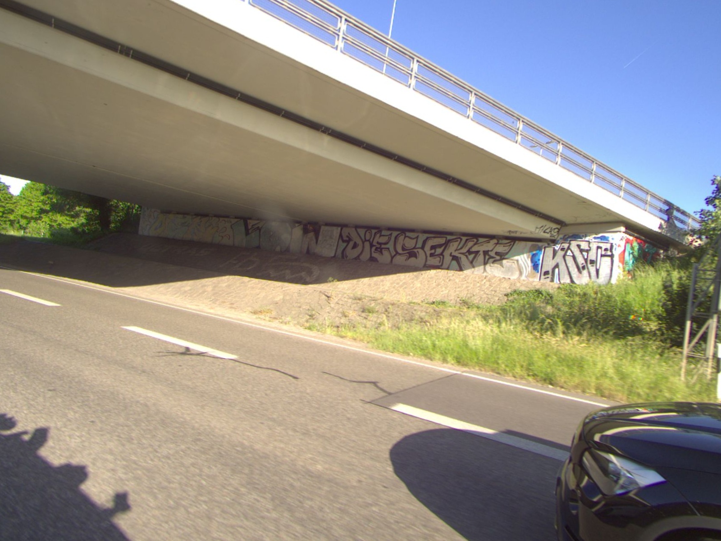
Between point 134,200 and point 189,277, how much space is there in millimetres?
13155

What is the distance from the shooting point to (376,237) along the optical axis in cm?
2461

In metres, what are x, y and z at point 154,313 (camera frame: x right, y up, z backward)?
(-5.27, -1.07, -11.68)

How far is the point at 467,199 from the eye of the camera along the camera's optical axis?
16454mm

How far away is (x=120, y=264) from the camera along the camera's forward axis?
24940mm

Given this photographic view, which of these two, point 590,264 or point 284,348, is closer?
point 284,348

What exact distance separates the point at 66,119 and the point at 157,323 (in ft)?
27.0

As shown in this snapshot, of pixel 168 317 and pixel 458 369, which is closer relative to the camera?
pixel 458 369

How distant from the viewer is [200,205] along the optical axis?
27.8 meters

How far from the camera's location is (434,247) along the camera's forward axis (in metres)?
22.6

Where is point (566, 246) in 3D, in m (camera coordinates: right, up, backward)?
(9.12, 1.00, -19.26)

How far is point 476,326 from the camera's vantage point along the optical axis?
10009mm

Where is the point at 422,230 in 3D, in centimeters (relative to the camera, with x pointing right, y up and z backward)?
(329, 201, -2338)

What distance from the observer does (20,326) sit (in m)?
7.89

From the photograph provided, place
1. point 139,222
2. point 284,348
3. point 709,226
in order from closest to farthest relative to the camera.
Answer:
1. point 284,348
2. point 709,226
3. point 139,222

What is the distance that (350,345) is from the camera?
10.4 metres

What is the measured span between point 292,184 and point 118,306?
25.8ft

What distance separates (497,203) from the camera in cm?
1720

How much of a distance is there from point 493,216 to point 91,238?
3242 centimetres

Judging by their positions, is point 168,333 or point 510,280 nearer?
point 168,333

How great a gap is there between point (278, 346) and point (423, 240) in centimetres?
1534

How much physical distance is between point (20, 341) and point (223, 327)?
4.34 meters

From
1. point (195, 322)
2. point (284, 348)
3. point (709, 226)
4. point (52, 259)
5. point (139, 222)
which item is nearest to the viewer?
point (284, 348)
